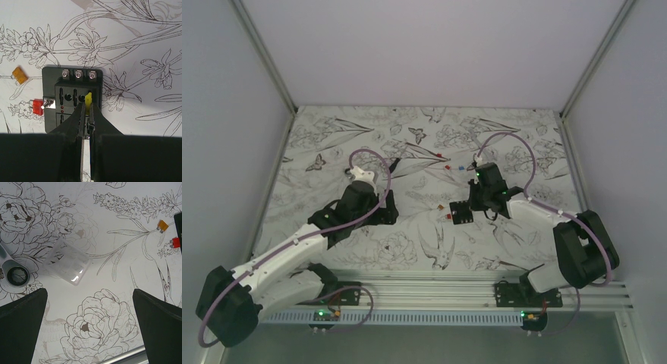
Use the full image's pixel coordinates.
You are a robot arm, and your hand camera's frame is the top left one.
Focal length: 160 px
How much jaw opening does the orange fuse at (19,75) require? about 2.0 cm
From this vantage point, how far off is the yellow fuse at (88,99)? about 14.6 cm
